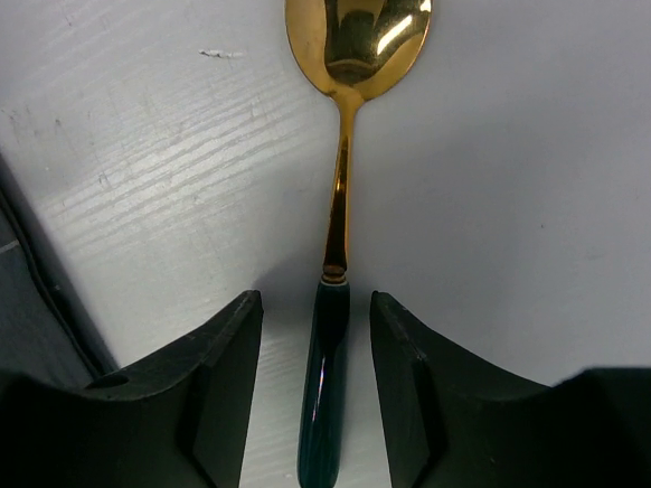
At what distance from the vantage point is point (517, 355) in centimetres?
15.7

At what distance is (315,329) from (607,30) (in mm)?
127

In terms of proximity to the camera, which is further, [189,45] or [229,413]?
[189,45]

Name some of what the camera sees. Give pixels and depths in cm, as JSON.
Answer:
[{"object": "green handle", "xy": [323, 397], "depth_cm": 15.4}]

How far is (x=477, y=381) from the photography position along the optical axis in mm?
73

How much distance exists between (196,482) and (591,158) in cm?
14.0

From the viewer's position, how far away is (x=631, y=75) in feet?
0.432

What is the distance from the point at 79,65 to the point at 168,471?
0.122 meters

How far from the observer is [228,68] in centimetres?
13.1

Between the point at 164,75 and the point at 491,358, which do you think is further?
the point at 491,358

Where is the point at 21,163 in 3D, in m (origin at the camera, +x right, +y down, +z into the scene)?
(-0.098, -0.026, 0.138)

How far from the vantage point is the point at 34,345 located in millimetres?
154

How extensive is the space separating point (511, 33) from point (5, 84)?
0.506 ft

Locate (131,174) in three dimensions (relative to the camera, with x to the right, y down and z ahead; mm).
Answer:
(-62, -23, 140)

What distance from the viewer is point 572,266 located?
14.8 cm

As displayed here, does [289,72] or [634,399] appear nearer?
[634,399]

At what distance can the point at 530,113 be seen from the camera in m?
0.135

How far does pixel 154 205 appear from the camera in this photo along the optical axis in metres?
0.142
